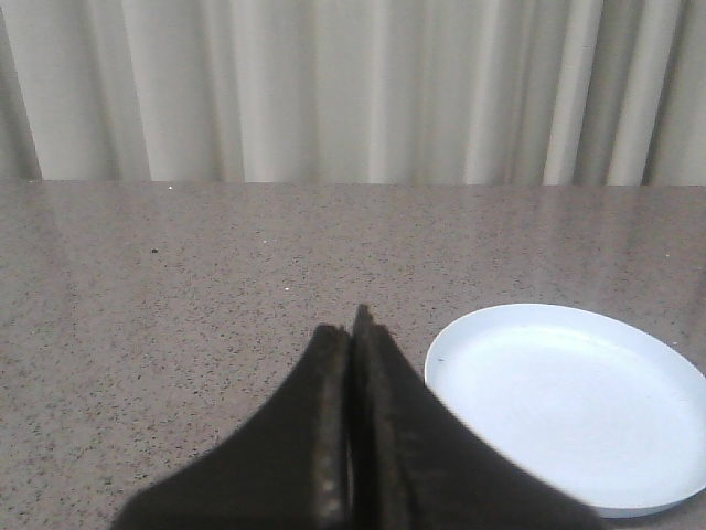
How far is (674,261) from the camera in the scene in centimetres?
54.1

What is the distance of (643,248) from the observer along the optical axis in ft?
1.86

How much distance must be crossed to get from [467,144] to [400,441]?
68.9 cm

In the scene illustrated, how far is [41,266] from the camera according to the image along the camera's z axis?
1.823ft

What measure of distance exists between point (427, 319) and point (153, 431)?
226 mm

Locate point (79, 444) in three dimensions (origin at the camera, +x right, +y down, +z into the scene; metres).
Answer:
(-0.172, 0.128, 0.342)

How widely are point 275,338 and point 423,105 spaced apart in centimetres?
41.9

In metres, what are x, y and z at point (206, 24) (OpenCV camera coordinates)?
(-0.190, -0.279, 0.705)

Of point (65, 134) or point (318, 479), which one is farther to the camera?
point (65, 134)

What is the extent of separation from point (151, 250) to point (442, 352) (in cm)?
34.6

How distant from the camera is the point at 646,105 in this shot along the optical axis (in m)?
0.69

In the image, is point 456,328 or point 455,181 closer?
point 456,328

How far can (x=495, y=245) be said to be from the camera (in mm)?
578

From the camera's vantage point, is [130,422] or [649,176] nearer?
[130,422]

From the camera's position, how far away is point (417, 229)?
0.62m

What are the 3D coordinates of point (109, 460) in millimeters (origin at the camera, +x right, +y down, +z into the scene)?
(-148, 133, 330)

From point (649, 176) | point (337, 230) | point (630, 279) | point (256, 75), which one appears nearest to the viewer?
point (630, 279)

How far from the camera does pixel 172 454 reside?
0.33 m

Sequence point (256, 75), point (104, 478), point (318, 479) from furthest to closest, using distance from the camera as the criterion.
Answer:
point (256, 75)
point (104, 478)
point (318, 479)

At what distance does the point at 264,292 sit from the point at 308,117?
321mm

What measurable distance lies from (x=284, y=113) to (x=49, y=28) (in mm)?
315

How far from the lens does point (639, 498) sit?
29.9 centimetres

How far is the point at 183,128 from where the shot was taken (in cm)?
75.2
